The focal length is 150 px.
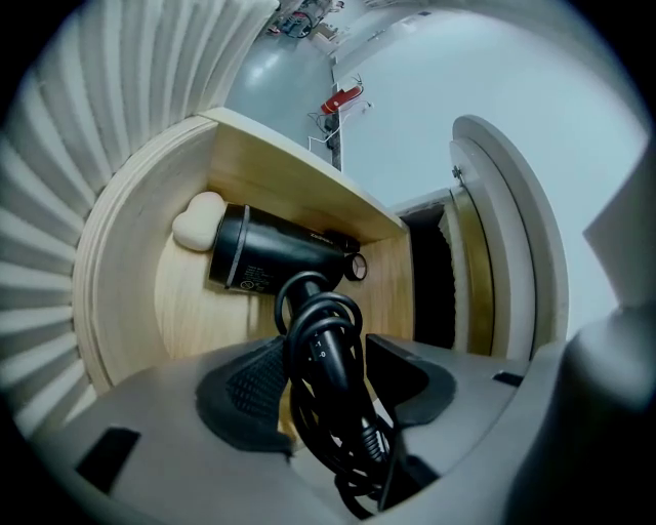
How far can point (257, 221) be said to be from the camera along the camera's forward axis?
0.11m

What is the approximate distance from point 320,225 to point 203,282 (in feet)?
0.52

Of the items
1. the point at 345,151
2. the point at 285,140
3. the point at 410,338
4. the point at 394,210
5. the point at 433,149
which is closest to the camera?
the point at 285,140

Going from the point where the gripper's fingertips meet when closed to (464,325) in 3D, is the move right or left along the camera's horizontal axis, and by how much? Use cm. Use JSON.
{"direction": "right", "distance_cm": 13.0}

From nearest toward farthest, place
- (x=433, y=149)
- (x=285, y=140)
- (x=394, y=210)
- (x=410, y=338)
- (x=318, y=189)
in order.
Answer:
(x=285, y=140) < (x=318, y=189) < (x=410, y=338) < (x=394, y=210) < (x=433, y=149)

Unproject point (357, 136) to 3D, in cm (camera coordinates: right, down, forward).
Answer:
(21.3, -93.2, 95.7)

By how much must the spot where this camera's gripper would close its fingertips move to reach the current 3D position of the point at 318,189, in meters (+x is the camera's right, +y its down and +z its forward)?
(-0.018, -0.122, 0.027)

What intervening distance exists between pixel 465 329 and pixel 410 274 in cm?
11.6

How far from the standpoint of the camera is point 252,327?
0.15 m

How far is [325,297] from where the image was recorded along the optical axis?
0.10m

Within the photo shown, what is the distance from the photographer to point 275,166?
0.351 ft

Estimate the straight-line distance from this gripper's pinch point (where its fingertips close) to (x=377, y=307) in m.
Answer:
0.16

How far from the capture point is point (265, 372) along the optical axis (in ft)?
0.20

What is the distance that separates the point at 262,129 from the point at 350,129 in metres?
1.38

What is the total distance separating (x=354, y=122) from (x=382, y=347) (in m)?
1.52

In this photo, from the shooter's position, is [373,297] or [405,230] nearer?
[405,230]

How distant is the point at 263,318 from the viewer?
15.9cm

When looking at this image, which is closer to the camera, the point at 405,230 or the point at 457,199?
the point at 457,199

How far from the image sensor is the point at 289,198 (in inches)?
5.93

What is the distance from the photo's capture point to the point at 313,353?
8.1cm

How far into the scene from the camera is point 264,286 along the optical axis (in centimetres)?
12.1

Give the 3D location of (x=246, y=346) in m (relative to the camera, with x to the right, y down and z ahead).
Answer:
(-0.041, 0.042, 0.066)

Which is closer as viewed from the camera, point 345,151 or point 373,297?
point 373,297

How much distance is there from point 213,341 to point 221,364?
0.358 ft

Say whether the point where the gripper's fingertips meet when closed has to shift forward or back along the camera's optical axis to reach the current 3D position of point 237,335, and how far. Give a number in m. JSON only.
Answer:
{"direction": "forward", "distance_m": 0.029}

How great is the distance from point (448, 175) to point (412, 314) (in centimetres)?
67.8

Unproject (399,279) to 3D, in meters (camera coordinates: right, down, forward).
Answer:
(0.113, 0.029, 0.234)
